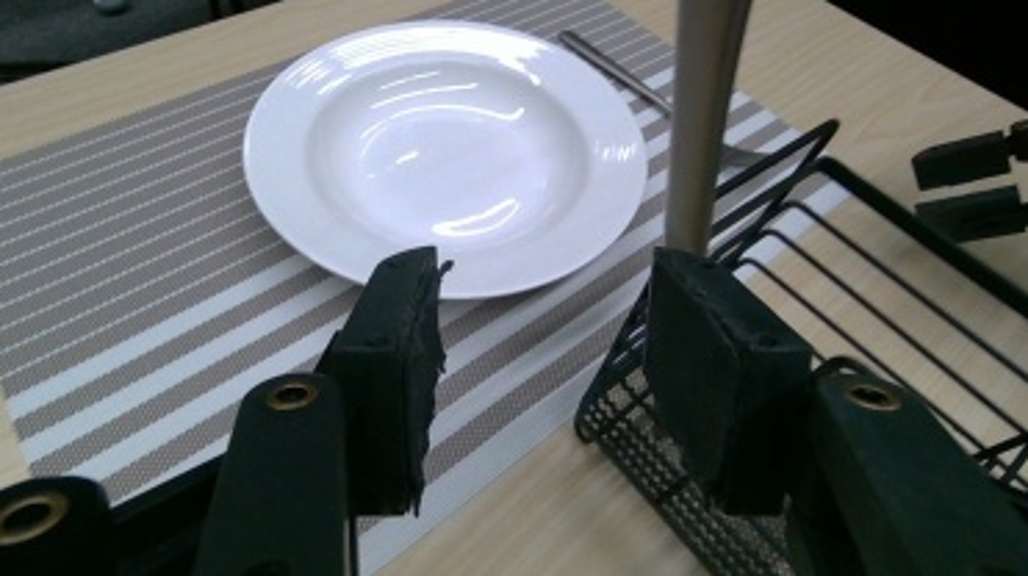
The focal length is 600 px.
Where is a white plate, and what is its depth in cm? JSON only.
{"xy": [444, 137], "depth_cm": 35.8}
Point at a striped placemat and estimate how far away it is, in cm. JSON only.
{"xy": [151, 303], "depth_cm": 28.4}
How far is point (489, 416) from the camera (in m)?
0.27
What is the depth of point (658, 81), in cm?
42.2
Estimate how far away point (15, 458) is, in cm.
23.9
